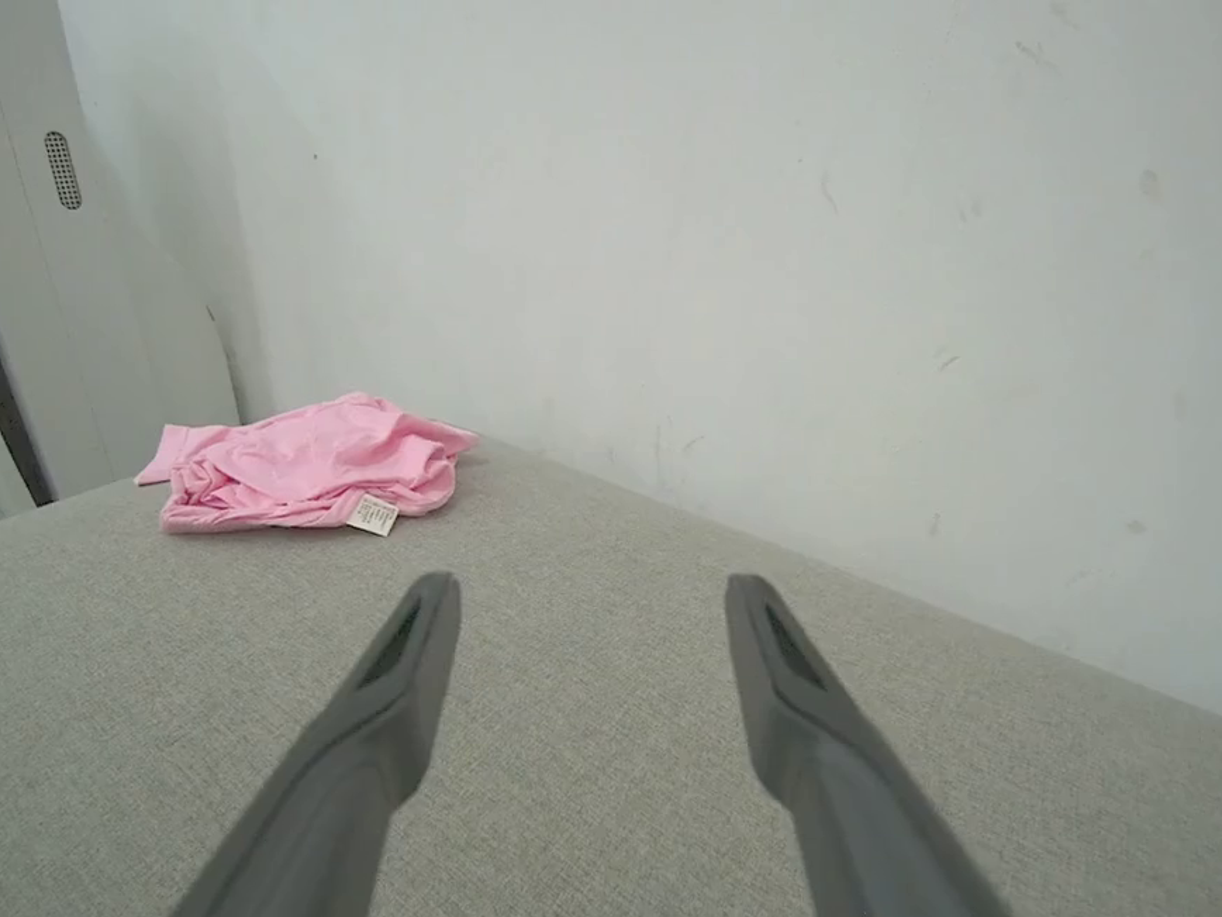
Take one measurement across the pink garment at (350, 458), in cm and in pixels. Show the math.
Actual size: about 21.0 cm
Endpoints: (169, 482), (475, 442)
Size in the image = sqrt((475 - 169)^2 + (482 - 442)^2) = 309 px
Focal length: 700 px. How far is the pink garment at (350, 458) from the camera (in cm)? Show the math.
Distance from the camera = focal length * actual size / size in the image = 700 * 21.0 / 309 = 47.6 cm
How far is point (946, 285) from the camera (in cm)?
48.9
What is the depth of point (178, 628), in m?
0.35
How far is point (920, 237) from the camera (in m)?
0.49
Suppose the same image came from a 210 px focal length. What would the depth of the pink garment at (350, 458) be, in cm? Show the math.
Distance from the camera = focal length * actual size / size in the image = 210 * 21.0 / 309 = 14.3 cm
